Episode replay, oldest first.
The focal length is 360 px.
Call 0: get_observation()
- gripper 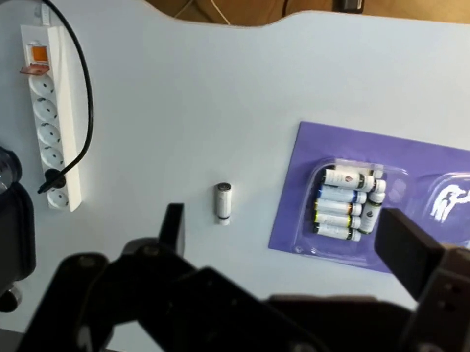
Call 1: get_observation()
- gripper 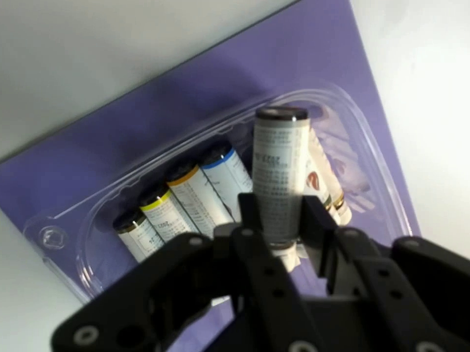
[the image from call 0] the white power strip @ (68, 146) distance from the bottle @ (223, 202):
28.7 centimeters
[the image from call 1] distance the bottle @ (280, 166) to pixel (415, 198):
16.5 centimeters
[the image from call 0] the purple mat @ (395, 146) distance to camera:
57.6 centimeters
